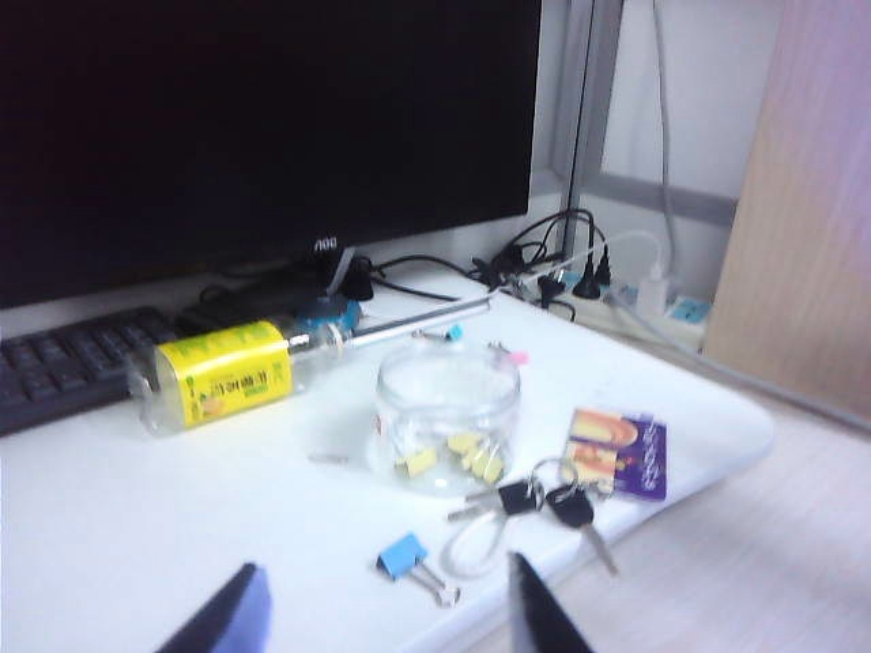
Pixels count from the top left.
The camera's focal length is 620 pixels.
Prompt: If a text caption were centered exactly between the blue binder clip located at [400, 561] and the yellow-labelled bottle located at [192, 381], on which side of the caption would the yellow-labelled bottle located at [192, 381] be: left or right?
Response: Left

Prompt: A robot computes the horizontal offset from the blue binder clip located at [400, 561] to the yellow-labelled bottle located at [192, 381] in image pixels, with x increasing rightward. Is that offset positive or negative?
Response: Negative

